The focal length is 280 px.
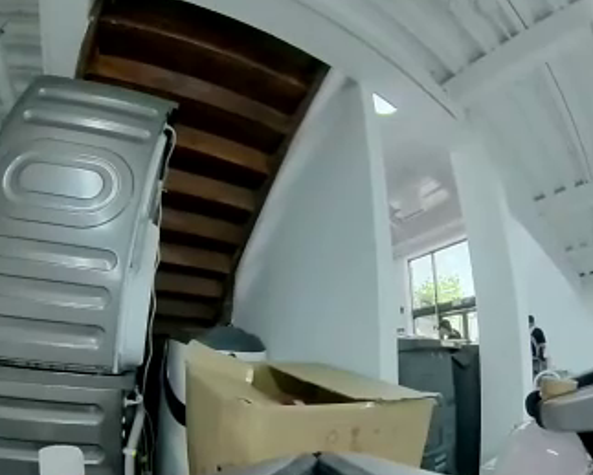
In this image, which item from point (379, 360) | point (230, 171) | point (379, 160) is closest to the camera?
point (379, 360)

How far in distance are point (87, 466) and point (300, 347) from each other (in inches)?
41.98

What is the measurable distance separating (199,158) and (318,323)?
1.212 meters

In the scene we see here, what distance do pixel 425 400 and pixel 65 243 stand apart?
986 millimetres

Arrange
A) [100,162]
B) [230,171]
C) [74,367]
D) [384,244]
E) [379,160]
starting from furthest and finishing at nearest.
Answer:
[230,171]
[379,160]
[384,244]
[100,162]
[74,367]

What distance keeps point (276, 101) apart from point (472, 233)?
1.424 metres

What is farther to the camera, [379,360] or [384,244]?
[384,244]

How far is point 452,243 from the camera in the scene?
589.8 cm

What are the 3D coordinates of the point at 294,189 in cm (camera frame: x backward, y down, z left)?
(-187.5, -31.5, 1.2)

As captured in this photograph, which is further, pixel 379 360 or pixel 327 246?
pixel 327 246

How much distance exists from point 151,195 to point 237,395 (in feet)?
2.093

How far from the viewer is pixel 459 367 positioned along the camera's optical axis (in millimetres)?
1365

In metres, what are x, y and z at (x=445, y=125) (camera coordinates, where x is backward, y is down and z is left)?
(-1.691, -0.763, -0.926)

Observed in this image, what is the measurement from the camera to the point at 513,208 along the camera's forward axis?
96.74 inches

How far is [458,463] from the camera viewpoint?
1.029 meters

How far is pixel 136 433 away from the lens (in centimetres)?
51.3

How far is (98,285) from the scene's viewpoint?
58.6 centimetres

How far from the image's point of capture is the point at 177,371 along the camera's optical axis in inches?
46.33

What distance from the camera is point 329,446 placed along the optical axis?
0.435 meters

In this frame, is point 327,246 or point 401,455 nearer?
point 401,455

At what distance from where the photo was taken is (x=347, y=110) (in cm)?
155.7

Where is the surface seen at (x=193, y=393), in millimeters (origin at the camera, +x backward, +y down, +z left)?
(-627, 397, 281)

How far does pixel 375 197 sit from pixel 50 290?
114.5 cm
